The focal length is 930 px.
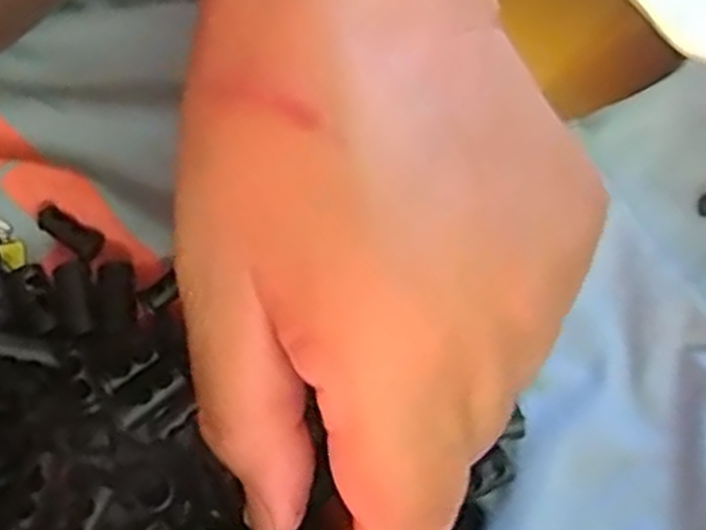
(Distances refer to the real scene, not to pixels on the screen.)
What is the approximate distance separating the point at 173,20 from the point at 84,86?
0.030 meters

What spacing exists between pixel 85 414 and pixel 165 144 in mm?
74

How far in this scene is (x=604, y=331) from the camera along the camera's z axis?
0.755 feet

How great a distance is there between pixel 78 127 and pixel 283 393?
106mm

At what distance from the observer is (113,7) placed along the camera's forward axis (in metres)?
0.251

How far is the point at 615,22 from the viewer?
24.4 centimetres

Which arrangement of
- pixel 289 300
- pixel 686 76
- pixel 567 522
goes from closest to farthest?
pixel 289 300
pixel 567 522
pixel 686 76

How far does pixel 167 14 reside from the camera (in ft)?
0.826

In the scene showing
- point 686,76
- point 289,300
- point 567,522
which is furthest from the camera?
point 686,76

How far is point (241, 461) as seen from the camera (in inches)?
7.12

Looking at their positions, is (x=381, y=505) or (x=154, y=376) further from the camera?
(x=154, y=376)

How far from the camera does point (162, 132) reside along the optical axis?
0.244 metres

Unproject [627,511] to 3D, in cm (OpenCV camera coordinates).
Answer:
(6.3, 5.8, 21.7)

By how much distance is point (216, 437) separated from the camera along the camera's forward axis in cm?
18.1

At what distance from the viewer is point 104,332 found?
0.216 metres

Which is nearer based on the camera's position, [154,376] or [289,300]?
[289,300]

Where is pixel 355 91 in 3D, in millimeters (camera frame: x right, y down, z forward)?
(0, -29, 158)

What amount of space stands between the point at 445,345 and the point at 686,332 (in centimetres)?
10.1

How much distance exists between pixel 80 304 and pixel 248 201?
8.1 centimetres

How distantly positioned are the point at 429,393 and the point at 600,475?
0.084 metres

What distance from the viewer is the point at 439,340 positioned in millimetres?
151

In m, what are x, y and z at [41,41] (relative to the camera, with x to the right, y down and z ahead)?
(-0.084, -0.060, 0.249)
